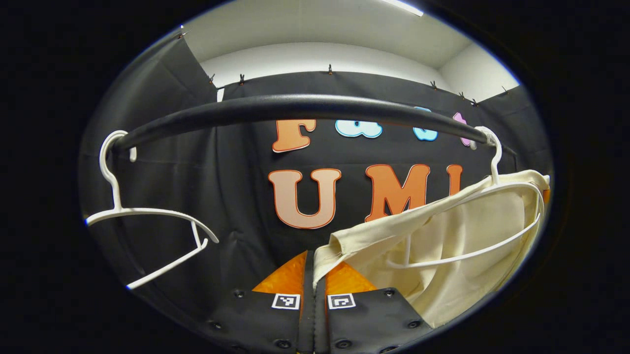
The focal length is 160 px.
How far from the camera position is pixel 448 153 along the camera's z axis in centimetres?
68.1

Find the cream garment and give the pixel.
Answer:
[458,235]

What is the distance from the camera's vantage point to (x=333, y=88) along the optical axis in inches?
31.01

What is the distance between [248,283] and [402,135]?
1.241 m

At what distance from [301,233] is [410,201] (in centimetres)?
57.2

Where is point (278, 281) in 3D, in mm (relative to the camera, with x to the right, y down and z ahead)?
(-23, 72, 76)

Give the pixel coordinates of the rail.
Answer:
(295, 111)

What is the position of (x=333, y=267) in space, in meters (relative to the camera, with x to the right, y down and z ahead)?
(0.013, 0.068, 0.092)

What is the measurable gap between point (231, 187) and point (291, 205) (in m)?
0.343

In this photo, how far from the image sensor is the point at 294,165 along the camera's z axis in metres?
0.741

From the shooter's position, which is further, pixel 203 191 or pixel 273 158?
pixel 273 158

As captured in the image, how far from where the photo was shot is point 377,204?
2.261 ft

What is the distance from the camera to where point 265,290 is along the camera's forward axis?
64 mm

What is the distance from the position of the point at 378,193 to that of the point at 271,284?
0.699 m

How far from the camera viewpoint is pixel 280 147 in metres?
0.743

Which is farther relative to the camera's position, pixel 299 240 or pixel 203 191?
pixel 299 240

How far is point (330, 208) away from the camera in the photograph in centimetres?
71.1

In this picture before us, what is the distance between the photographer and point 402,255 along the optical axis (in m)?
0.135

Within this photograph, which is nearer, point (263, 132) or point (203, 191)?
point (203, 191)
